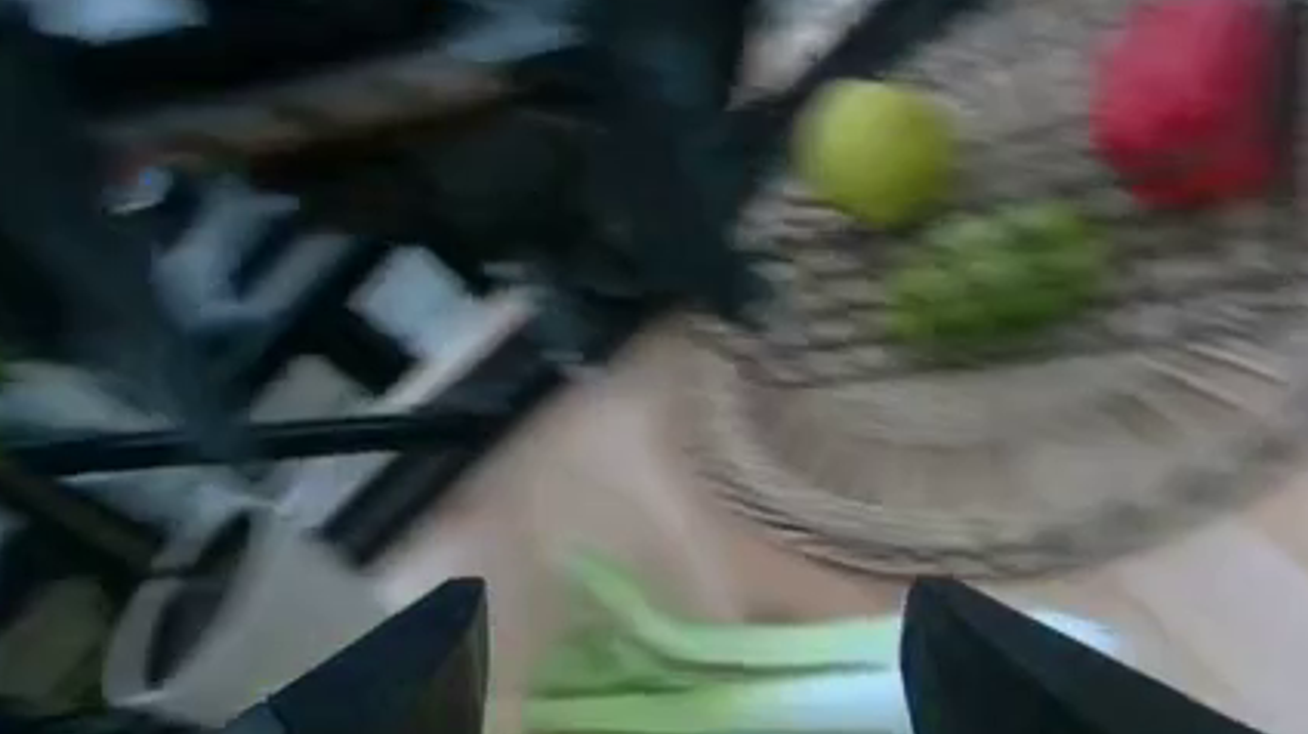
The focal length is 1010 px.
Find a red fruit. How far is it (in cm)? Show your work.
Location: (1189, 87)
Endpoints: (1094, 86), (1278, 100)
Size in the image = √((1278 - 1094)² + (100 - 86)²) = 185 px
True size ≈ 7.2 cm
Distance = focal length · true size / size in the image = 1010 · 7.2 / 185 = 39.3 cm
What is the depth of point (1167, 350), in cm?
40.8
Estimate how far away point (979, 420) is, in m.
0.45
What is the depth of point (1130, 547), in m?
0.38
